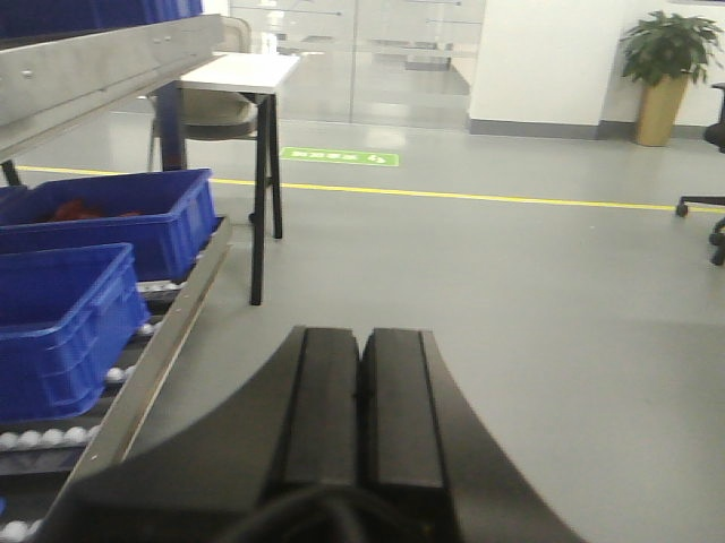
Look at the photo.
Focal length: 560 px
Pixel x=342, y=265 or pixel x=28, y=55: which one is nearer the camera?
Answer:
pixel x=28, y=55
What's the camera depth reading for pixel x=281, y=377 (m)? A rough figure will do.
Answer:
0.1
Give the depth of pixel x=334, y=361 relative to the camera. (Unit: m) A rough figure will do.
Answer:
0.1
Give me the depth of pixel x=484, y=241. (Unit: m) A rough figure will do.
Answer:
2.5
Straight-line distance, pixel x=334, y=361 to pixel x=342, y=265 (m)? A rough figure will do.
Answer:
2.1
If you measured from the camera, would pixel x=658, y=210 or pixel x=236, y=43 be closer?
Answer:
pixel x=236, y=43
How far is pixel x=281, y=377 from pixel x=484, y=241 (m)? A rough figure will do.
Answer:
2.5
